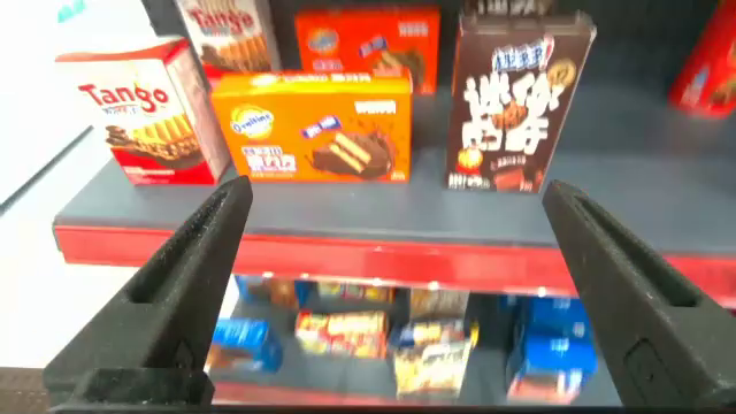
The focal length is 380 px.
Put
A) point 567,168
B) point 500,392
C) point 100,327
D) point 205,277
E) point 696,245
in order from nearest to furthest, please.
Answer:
point 100,327
point 205,277
point 696,245
point 567,168
point 500,392

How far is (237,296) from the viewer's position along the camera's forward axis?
0.765 m

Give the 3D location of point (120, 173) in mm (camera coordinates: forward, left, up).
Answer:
(426, 281, 47)

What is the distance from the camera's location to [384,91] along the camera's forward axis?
12.19 inches

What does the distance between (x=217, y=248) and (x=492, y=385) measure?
65.0 cm

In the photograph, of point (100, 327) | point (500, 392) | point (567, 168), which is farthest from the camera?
point (500, 392)

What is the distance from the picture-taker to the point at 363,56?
0.479 meters

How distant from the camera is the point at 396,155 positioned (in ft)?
1.166

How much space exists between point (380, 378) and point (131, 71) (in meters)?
0.568

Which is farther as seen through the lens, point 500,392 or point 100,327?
point 500,392

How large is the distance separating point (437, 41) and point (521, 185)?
216mm

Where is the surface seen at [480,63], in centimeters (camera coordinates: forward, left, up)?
(27.8, -8.3, 11.1)

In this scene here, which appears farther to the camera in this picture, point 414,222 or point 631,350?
point 414,222

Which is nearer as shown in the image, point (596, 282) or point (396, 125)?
point (596, 282)

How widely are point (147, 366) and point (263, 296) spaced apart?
717mm

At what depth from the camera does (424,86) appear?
19.68 inches

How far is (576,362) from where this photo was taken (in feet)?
1.708

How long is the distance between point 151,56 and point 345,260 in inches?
9.19

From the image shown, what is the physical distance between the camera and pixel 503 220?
33.9 centimetres

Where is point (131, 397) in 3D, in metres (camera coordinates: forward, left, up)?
(0.061, 0.038, -0.030)

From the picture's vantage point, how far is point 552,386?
0.570 m

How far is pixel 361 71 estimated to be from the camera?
0.493 metres

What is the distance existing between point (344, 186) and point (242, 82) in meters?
0.134
